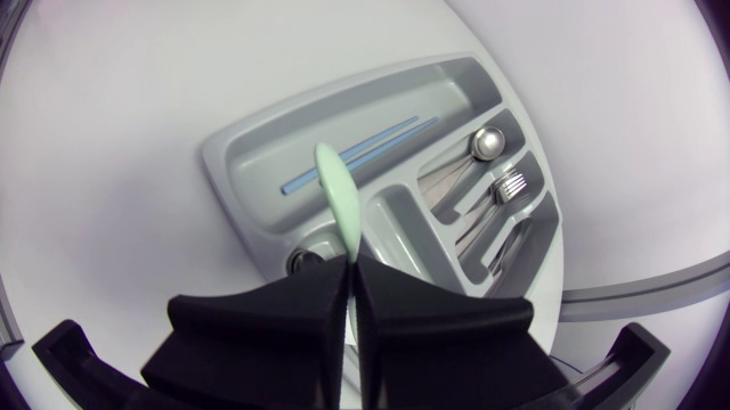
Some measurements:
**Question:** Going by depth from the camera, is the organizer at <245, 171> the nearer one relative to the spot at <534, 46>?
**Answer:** Yes

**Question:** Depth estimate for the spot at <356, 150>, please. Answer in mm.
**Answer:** 233

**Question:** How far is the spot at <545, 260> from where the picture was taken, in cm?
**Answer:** 25.6

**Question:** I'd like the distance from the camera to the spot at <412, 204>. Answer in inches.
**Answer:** 7.8

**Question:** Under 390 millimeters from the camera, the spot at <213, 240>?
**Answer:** Yes

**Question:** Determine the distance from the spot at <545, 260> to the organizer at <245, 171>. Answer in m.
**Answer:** 0.349

